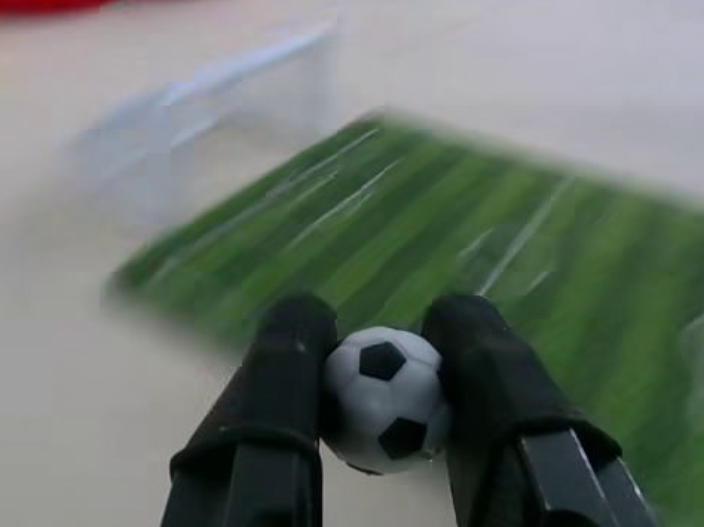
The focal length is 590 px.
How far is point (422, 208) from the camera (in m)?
0.28
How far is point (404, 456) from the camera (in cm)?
7.8
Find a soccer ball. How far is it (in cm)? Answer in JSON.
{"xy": [383, 398], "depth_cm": 7.8}
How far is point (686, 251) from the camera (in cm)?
25.1
